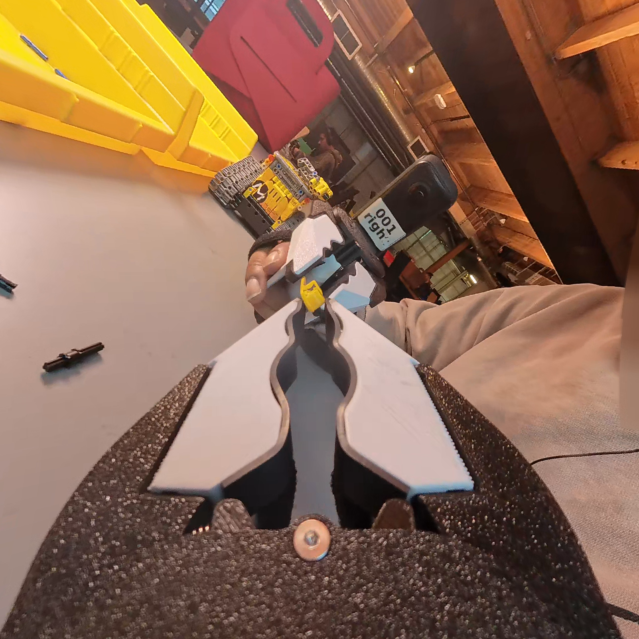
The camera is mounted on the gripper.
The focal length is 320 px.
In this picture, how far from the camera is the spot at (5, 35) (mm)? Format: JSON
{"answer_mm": 328}
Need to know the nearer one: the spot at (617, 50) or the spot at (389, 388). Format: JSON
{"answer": "spot at (389, 388)"}
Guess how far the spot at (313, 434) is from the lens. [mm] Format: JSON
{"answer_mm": 284}
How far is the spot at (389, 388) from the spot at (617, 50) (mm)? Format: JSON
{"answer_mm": 4587}
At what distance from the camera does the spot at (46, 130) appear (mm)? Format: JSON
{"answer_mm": 273}
